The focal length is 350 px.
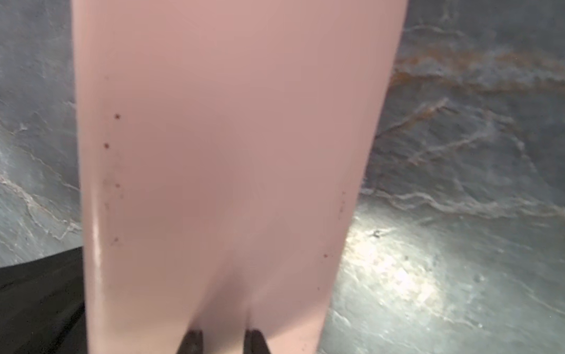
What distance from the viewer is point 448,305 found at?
0.420ft

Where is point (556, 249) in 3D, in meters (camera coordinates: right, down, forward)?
(0.072, 0.018, 0.114)

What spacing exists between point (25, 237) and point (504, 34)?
234mm

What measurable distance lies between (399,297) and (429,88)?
66mm

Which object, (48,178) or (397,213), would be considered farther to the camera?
(48,178)

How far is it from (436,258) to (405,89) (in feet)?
0.166

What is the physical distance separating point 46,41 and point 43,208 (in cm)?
8.4

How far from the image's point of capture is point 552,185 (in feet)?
0.354

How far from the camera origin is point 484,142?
0.108 meters

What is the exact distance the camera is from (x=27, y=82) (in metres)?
0.147

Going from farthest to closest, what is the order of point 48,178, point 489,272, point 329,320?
point 48,178, point 329,320, point 489,272

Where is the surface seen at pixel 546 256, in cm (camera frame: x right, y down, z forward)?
(7.1, 2.0, 11.5)

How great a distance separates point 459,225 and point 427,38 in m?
0.052

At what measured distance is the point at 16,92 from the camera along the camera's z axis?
5.94 inches

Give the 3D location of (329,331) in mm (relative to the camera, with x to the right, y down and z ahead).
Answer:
(16, 54, 145)

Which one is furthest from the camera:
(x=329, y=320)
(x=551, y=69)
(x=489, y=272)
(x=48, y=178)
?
(x=48, y=178)

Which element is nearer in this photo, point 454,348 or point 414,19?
point 414,19

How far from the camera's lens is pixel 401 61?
10.6 centimetres

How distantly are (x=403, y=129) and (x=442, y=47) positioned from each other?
23 millimetres

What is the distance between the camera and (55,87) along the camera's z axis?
0.469ft

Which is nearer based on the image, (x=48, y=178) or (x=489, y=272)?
(x=489, y=272)

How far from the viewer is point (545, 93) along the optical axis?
101mm

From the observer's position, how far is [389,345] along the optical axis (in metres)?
0.140
